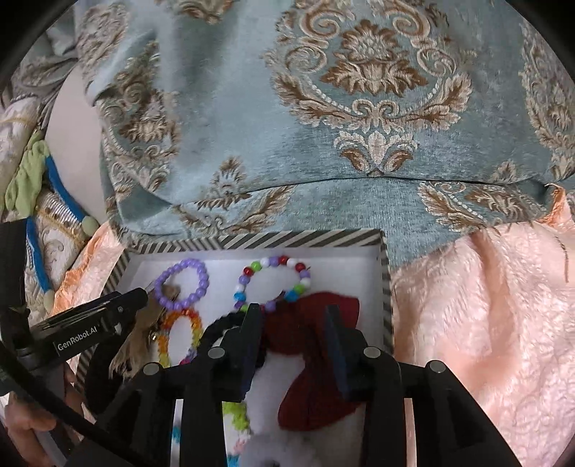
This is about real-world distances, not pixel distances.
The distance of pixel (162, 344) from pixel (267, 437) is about 13.8cm.
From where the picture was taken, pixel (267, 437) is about 11.7cm away.
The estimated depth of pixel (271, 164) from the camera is 22.1cm.
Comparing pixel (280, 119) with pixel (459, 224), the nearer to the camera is pixel (459, 224).
